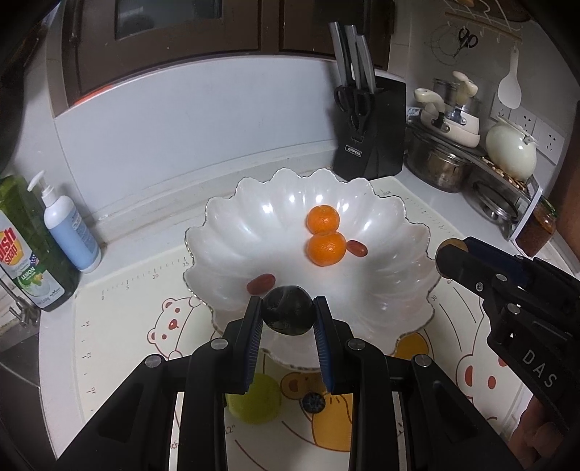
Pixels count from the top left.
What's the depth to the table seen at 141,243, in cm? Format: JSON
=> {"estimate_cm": 31.3}
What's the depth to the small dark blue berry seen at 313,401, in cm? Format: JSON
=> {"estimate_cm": 16.6}
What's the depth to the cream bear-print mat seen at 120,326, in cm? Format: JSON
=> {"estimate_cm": 21.3}
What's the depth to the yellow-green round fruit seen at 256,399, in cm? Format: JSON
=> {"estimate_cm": 14.4}
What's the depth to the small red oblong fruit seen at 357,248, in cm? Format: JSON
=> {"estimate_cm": 28.6}
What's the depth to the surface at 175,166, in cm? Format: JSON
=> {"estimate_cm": 32.5}
